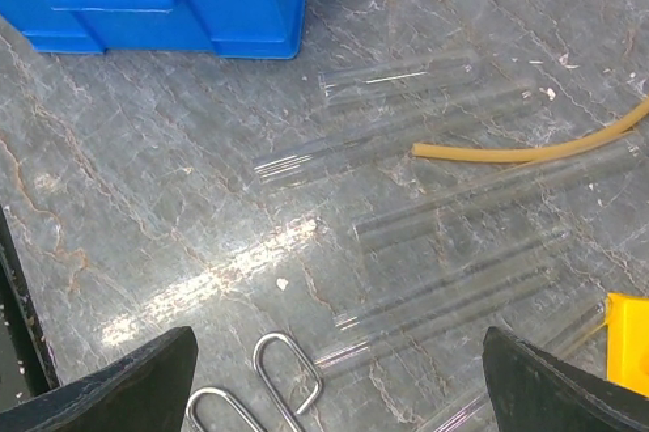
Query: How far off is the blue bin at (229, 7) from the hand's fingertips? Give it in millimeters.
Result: I'd put it at 224 millimeters.
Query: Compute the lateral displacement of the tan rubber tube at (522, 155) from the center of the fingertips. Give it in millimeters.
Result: 111 millimeters right or so.
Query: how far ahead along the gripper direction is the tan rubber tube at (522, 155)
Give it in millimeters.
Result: Estimated 173 millimeters.
